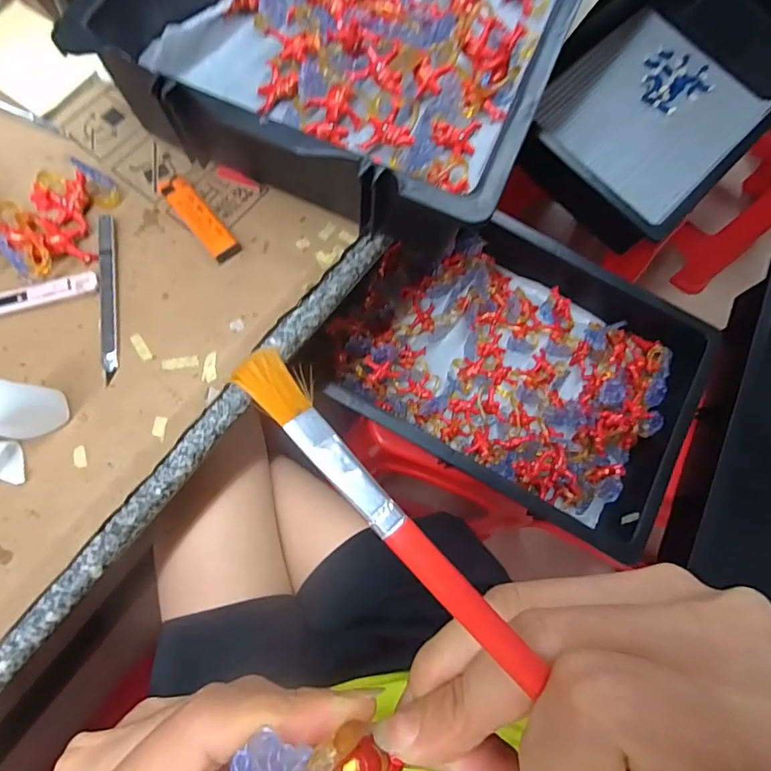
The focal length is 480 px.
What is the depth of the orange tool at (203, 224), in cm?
37.8
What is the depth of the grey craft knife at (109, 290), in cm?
35.8
